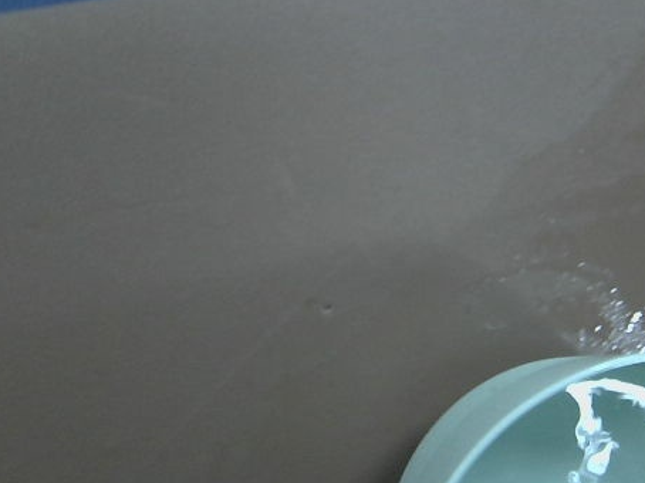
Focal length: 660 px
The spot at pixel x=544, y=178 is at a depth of 19cm.
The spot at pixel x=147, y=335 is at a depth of 17cm.
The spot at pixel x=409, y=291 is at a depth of 18cm.
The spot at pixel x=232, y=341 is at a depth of 18cm.
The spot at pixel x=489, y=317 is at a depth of 19cm.
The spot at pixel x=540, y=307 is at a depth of 19cm.
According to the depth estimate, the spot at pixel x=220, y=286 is 18cm from the camera.
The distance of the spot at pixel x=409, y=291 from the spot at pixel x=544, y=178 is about 5cm.
